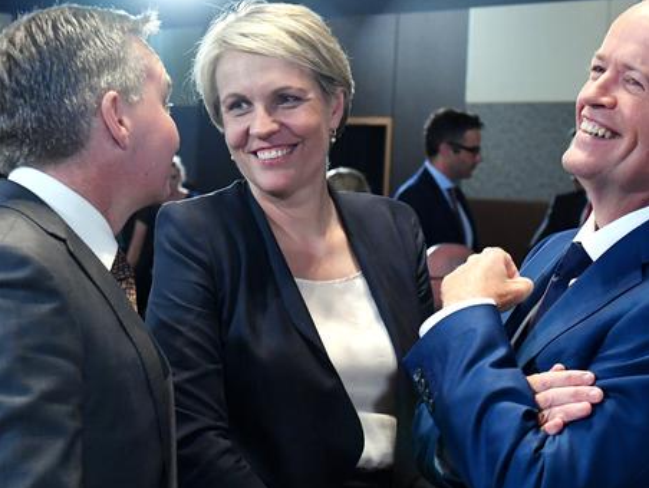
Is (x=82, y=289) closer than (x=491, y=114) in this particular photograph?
Yes

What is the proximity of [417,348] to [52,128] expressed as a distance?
0.57 metres

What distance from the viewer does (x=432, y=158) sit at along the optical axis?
284 inches

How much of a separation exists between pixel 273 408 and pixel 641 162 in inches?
29.1

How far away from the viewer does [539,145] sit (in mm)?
8155

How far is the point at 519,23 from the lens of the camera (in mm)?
8198

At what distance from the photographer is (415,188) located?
6.90 meters

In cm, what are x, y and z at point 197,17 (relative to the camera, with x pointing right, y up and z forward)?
(-112, 198, 1041)

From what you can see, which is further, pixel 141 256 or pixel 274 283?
pixel 141 256

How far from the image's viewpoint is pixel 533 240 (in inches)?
301

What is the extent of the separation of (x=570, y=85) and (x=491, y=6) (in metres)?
0.87

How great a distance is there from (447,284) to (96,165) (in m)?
0.51

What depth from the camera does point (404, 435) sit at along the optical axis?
6.87ft

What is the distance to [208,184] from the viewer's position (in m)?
10.4

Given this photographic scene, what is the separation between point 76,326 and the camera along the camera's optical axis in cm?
143

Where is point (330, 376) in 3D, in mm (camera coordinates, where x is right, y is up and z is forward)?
(11, -226, 1999)

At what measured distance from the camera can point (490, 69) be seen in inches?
330

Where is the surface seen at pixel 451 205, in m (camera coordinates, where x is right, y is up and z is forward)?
(0.75, 0.22, 6.94)

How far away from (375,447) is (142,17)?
833 mm

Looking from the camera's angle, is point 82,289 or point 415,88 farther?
point 415,88

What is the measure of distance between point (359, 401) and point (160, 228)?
0.46 metres

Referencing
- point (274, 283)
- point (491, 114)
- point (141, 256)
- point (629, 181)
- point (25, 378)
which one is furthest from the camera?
point (491, 114)

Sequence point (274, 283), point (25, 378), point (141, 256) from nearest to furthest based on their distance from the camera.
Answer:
point (25, 378) < point (274, 283) < point (141, 256)
